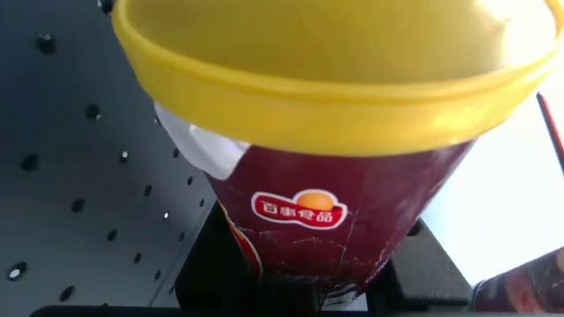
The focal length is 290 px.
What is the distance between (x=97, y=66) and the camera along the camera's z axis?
0.09 metres

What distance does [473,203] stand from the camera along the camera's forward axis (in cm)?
26.4

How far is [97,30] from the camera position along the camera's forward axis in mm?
87

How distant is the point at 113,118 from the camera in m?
0.10

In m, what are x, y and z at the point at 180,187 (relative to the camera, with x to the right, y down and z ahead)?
(-0.056, 0.013, 0.158)

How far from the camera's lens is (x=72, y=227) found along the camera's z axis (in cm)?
9.7

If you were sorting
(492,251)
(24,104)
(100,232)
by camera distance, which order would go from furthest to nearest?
(492,251) → (100,232) → (24,104)

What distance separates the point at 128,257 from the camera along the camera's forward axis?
128 mm

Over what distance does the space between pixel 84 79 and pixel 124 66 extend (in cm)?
1.7

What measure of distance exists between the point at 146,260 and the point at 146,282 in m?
0.01

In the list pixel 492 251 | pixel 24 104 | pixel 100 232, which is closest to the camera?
pixel 24 104

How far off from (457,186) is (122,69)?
289 mm

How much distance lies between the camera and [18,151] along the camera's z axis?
0.07 m

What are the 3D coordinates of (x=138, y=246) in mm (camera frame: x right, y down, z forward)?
(-66, 38, 133)

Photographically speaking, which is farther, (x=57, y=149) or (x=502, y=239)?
(x=502, y=239)

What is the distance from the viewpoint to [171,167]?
0.476 ft

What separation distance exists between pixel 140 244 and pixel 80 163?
5.6 cm

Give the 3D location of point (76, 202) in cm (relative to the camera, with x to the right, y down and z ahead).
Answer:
(-6.8, 1.2, 9.5)

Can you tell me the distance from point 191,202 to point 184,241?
0.084 feet

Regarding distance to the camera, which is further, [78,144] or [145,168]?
[145,168]

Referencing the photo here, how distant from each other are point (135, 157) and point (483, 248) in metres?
0.26

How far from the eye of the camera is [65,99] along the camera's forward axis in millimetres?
83
